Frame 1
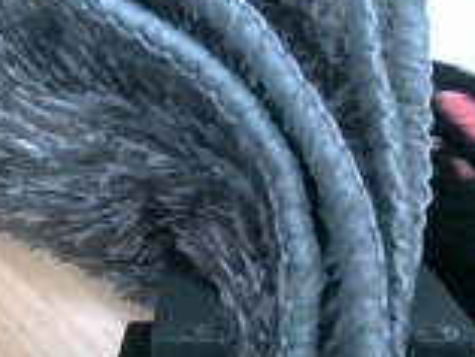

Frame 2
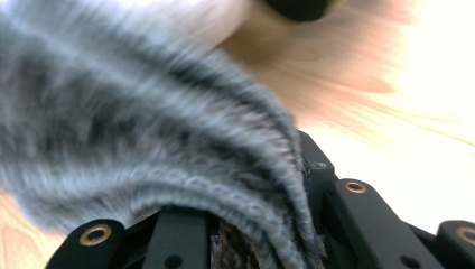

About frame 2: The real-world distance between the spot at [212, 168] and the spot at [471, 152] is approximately 5.6 inches.
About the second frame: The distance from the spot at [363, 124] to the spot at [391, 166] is 1.1 inches.
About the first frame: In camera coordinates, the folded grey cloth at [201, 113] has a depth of 3.6 inches.
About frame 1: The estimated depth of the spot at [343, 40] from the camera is 3.3 inches.
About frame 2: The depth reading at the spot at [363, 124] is 5.6 inches.
